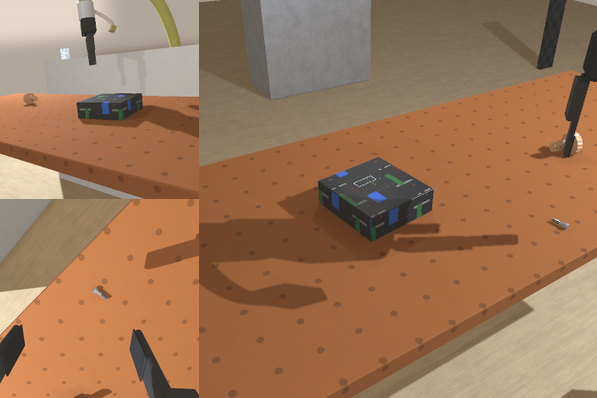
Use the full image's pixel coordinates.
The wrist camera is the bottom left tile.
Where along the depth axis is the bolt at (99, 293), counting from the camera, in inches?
10.5 in.

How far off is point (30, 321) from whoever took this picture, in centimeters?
28.2 cm.

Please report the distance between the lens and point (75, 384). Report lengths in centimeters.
35.0 cm.

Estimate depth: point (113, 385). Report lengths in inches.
14.2 in.

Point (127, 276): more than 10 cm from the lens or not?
Yes.

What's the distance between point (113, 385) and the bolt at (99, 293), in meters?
0.225 m.

